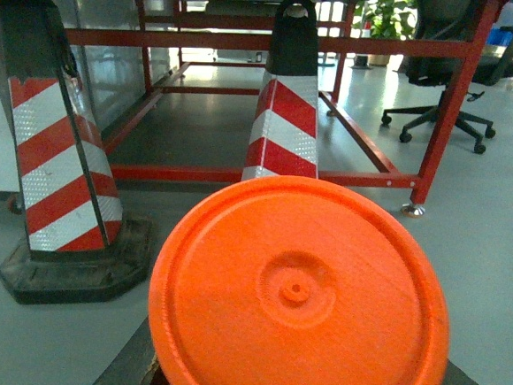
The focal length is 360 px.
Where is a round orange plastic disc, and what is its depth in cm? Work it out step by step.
Position in the image: (297, 309)
Edge pixels: (149, 300), (443, 300)
Span in the image = 443 − 149 = 294 px
Physical span ≈ 5.2 cm
Distance from the camera = focal length × physical span / span in the image = 360 × 5.2 / 294 = 6.4 cm
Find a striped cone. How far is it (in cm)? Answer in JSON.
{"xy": [81, 252], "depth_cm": 88.0}
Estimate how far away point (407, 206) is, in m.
1.292
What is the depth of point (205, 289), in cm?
6.4
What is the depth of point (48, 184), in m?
0.800
